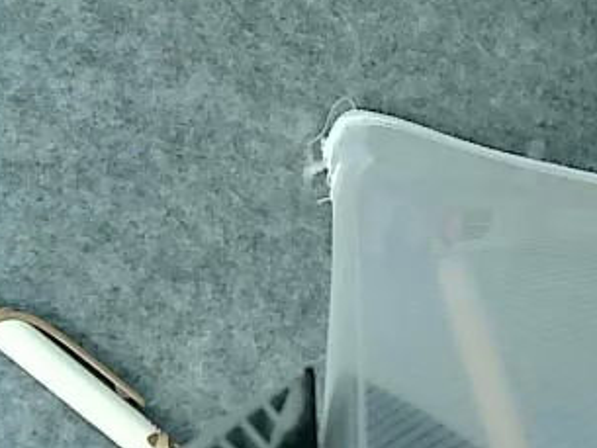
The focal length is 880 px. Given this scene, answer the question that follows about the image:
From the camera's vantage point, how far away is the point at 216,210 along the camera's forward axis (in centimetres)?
25.3

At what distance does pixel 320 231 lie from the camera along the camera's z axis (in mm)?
251

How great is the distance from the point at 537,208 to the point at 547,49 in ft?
0.152

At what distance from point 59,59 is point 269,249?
7.6 centimetres

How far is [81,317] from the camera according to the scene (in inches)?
9.98

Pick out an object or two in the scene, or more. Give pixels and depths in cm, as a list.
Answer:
- cream pen (61,368): 24.5 cm

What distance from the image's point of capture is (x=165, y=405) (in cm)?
25.2

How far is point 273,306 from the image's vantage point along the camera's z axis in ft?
0.825

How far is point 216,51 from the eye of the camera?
25.5cm

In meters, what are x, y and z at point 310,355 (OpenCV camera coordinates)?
(0.003, 0.037, 0.250)

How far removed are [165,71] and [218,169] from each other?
0.030m

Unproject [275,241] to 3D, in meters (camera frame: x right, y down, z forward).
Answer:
(-0.007, 0.005, 0.252)

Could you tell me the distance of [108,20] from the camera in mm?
256

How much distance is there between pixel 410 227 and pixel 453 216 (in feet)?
0.041

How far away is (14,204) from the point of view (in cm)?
25.5
